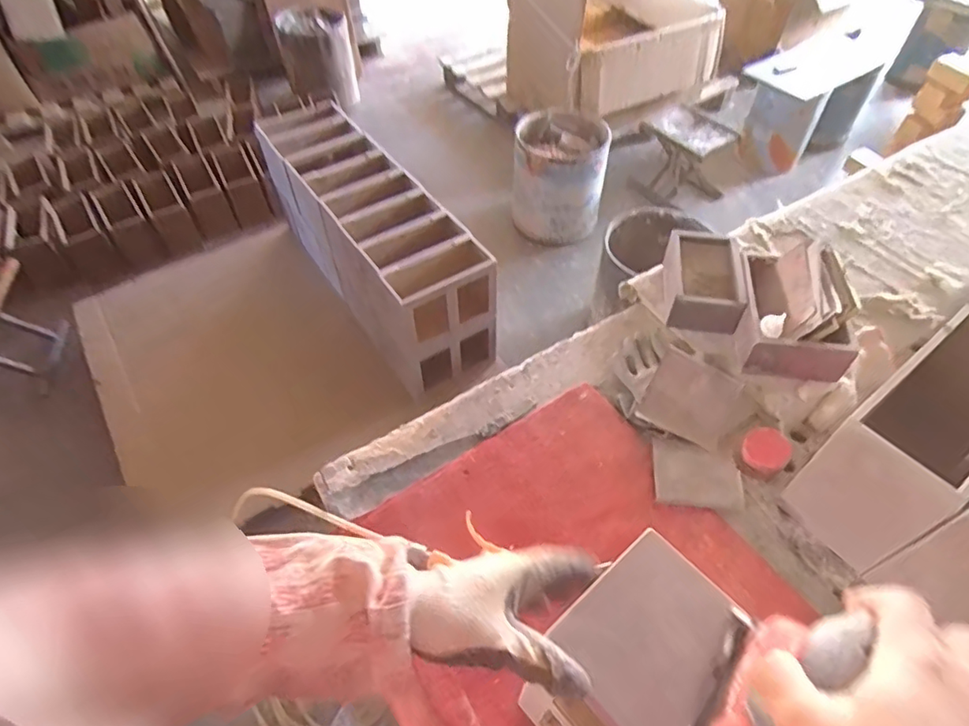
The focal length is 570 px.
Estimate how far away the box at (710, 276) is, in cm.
88.0
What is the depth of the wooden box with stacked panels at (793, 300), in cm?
81.9
